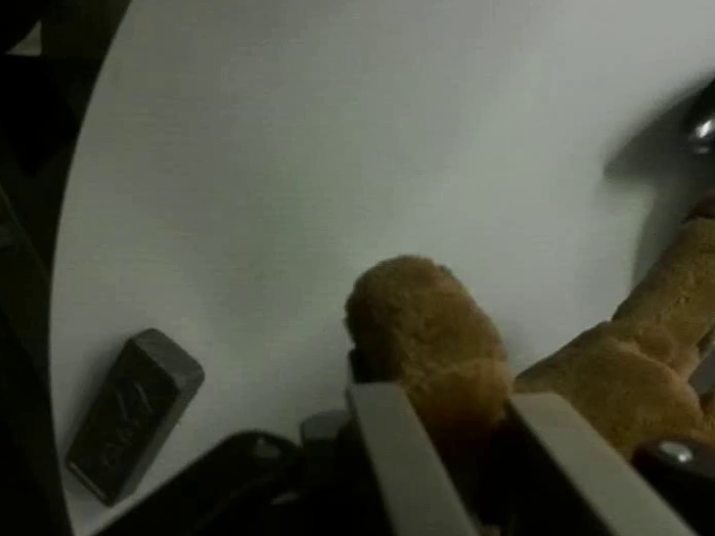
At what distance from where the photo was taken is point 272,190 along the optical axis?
436 millimetres

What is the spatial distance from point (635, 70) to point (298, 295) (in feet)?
0.689

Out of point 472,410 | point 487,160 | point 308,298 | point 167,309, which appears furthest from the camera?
point 167,309

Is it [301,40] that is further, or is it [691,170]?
[301,40]

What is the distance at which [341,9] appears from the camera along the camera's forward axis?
1.307ft

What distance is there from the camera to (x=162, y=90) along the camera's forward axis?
1.494 ft

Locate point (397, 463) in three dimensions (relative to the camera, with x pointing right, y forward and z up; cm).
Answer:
(0.6, 10.8, -2.8)

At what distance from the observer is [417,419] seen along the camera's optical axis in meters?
0.126

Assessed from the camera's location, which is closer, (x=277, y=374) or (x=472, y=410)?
(x=472, y=410)

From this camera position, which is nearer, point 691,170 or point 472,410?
point 472,410

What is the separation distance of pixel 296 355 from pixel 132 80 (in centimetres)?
20.0

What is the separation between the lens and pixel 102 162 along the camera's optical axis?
1.592 ft

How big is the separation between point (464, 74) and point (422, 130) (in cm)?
3.4

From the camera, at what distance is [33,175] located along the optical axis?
6.170ft

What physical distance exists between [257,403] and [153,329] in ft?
0.272

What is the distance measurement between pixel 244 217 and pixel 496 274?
6.02 inches

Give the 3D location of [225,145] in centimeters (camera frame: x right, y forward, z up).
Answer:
(-7.9, 44.3, 7.3)

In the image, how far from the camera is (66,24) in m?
1.731

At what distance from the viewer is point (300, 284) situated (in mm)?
441

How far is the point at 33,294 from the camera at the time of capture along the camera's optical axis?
77.46 inches

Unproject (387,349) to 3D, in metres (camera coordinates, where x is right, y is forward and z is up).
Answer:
(0.006, 0.149, -0.016)

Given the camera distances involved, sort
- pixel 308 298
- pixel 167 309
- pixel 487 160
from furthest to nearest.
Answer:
pixel 167 309 > pixel 308 298 > pixel 487 160

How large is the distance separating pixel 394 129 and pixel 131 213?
19.1 centimetres
